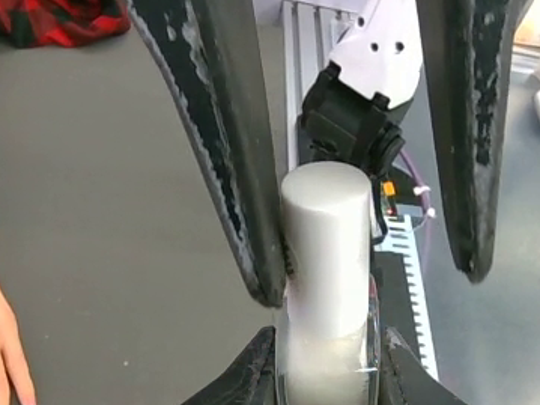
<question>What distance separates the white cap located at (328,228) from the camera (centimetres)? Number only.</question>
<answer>9.0</answer>
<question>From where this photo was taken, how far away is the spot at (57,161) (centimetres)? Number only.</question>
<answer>56.7</answer>
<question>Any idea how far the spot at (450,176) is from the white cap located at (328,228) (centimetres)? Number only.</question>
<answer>2.1</answer>
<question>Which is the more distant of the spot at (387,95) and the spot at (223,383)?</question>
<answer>spot at (387,95)</answer>
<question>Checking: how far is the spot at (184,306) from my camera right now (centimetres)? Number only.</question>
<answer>49.7</answer>
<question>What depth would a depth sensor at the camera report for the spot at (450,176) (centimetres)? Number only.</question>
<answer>9.0</answer>
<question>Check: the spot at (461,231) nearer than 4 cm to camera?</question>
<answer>no</answer>
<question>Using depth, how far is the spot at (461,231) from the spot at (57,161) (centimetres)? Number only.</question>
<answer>52.8</answer>
